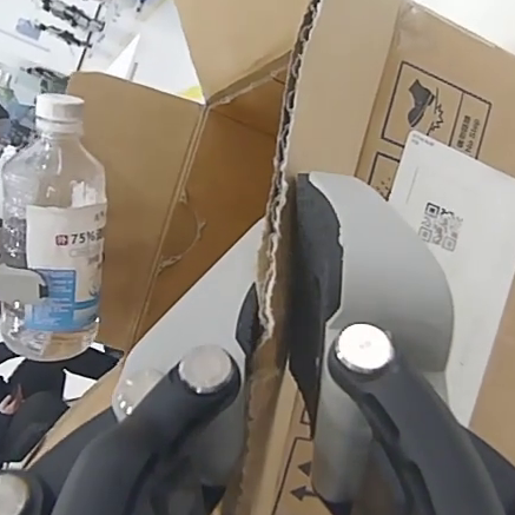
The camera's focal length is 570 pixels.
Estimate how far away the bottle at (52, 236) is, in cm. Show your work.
Actual size: about 17.3 cm
Endpoints: (52, 360), (54, 94)
Size in pixels = sqrt((54 - 52)^2 + (360 - 94)^2) = 266 px
Distance from the camera = focal length * actual size / size in pixels = 570 * 17.3 / 266 = 37.1 cm
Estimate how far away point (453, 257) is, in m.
0.21
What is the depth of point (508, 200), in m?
0.21
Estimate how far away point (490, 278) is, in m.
0.22
